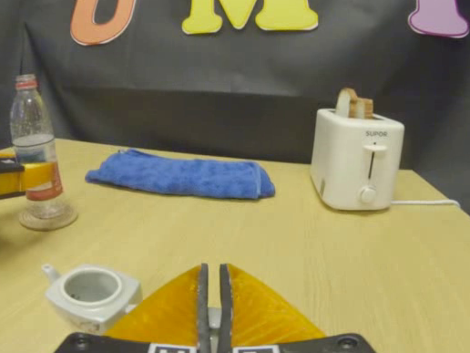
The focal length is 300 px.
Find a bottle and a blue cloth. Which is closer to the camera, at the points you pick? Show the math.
Bottle: at (47, 212), depth: about 38.1 cm
Blue cloth: at (213, 179), depth: about 55.8 cm
Comparison: 38.1 < 55.8
Answer: bottle
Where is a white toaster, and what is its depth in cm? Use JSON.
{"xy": [355, 142], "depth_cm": 42.6}
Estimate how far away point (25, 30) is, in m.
1.101
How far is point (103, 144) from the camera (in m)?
1.021
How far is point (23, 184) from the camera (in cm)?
30.4
